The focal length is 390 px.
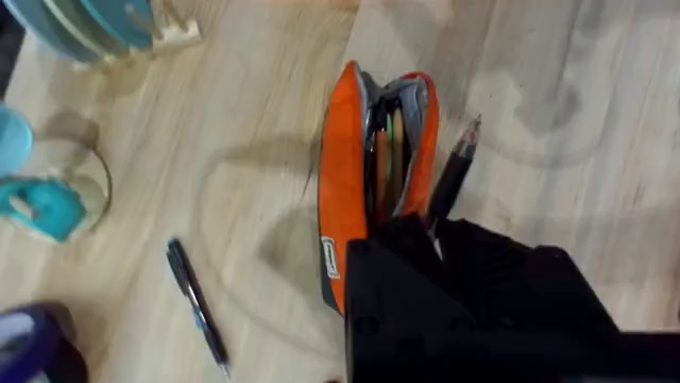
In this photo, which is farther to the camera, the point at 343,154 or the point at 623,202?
the point at 623,202

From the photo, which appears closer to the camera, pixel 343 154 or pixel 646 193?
pixel 343 154

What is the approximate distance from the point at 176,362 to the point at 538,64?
18.90 inches

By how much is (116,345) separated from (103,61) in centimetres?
28.0

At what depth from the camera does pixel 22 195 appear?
0.298 meters

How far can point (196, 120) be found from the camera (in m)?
0.393

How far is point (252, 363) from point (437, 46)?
0.375 meters

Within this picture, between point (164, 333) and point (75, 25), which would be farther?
point (164, 333)

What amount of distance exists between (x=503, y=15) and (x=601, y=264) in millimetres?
279

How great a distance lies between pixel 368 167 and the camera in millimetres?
362

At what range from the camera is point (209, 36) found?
39.6 cm

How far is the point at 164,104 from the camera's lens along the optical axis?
39.3cm

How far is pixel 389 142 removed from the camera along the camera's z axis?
0.365 meters

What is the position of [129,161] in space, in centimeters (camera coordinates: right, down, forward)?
(-21.0, -3.4, 39.0)

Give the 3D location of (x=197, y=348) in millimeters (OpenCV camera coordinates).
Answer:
(-140, 153, 386)

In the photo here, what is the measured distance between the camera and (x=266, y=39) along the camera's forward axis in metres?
0.398

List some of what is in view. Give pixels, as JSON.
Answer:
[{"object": "pen", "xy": [456, 176]}]

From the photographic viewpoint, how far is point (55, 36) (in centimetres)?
30.4
